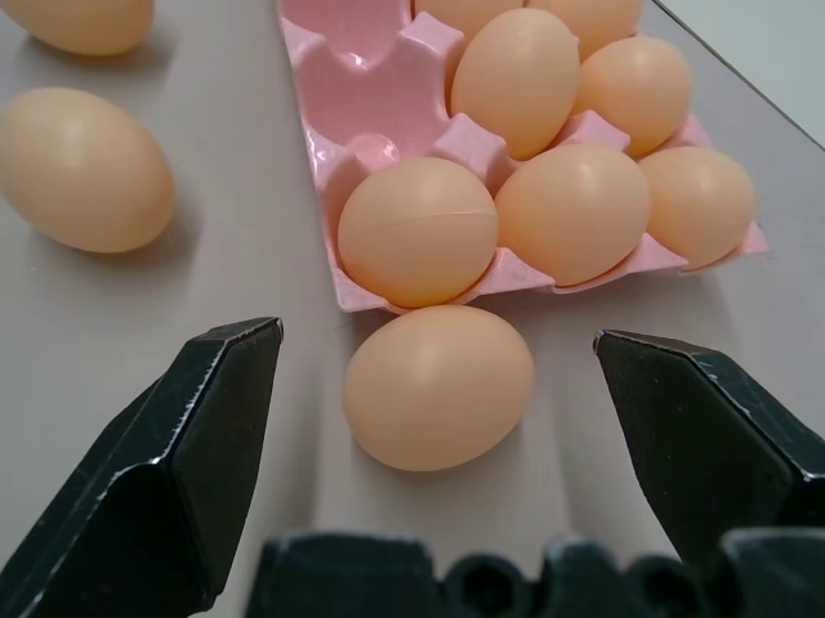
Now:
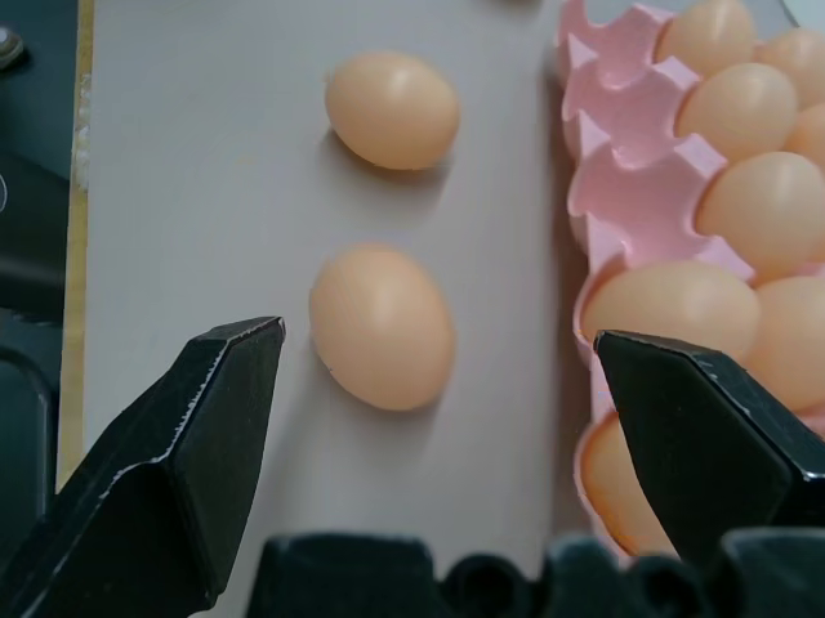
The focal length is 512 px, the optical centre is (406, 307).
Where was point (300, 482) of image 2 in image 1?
[39, 354]
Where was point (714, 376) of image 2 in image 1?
on the gripper
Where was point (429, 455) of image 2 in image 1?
[189, 296]
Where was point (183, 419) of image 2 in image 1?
on the gripper
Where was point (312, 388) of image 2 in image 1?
[43, 267]
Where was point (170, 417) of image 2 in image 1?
on the gripper
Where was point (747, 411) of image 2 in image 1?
on the gripper
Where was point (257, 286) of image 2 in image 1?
out of view
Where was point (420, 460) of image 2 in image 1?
[179, 303]
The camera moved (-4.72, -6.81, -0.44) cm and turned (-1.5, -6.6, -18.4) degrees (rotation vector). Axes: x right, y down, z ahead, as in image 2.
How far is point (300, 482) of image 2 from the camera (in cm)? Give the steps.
In image 1: (39, 354)
Lens distortion: small
Without the rotation = (39, 354) rotated by (1.5, 6.6, 18.4) degrees = (126, 237)
Parallax in y = 237 − 482 = -245 px
Pixels from centre = 237 − 307 = -70 px
Depth = (focal length × move down − pixels from centre × move ahead) ÷ parallax = (512 × (-6.81) − (-70) × (-0.44)) ÷ (-245) = (-3486.72 − 30.8) ÷ (-245) = -3517.52 ÷ (-245) = 14.4 cm
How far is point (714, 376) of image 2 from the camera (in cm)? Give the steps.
In image 1: it moves with the camera, so can't triangulate
Estimated depth ≈ 6.9 cm
